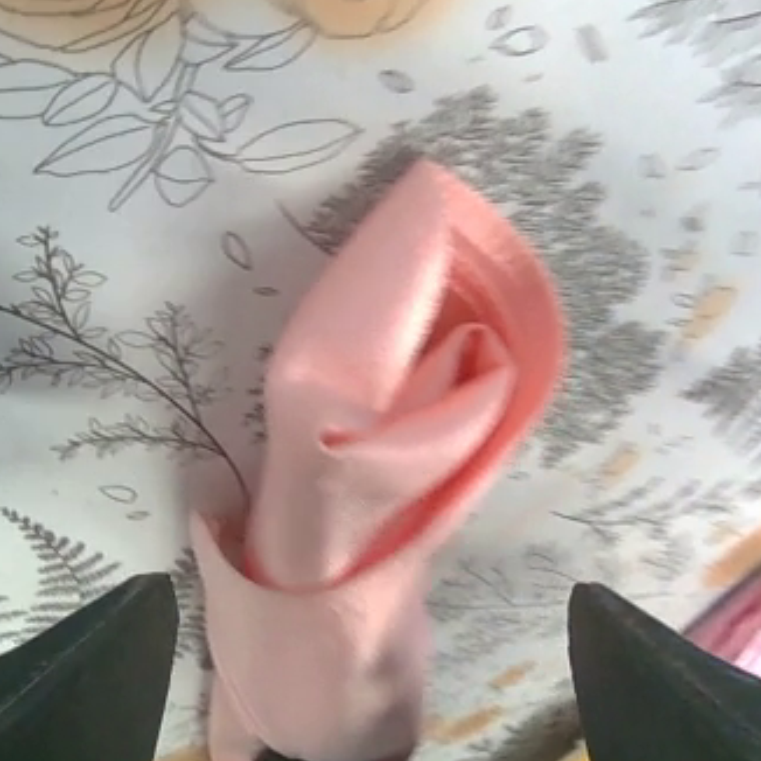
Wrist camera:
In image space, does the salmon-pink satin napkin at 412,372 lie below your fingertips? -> no
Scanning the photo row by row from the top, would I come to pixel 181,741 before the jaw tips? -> no
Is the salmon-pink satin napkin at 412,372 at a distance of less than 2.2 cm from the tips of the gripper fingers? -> no
